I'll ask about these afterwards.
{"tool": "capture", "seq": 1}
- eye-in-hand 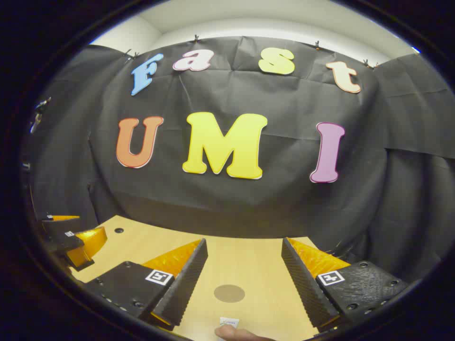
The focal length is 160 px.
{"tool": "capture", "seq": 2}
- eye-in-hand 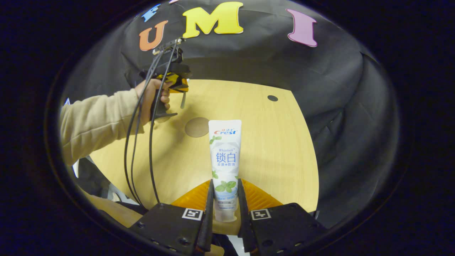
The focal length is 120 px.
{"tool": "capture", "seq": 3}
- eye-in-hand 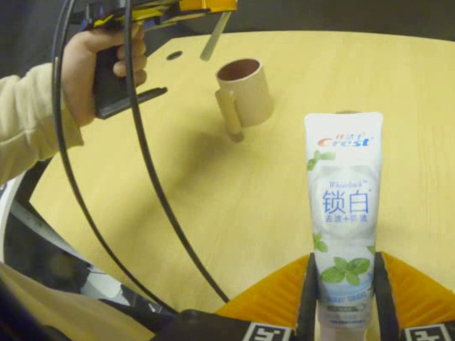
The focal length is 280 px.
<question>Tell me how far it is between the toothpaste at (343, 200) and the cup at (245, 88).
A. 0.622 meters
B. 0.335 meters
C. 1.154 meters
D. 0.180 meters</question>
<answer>B</answer>
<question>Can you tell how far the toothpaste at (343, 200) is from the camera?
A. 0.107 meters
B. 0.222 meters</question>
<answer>A</answer>
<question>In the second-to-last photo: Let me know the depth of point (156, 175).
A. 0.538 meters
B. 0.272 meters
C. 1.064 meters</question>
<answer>B</answer>
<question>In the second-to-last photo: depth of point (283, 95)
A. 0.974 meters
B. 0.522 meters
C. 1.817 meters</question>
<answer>B</answer>
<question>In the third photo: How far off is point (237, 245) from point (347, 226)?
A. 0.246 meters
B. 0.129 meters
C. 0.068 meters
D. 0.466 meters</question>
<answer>A</answer>
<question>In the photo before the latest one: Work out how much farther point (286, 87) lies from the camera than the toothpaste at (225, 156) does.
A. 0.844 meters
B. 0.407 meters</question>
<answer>B</answer>
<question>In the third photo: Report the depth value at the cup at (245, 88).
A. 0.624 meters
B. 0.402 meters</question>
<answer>B</answer>
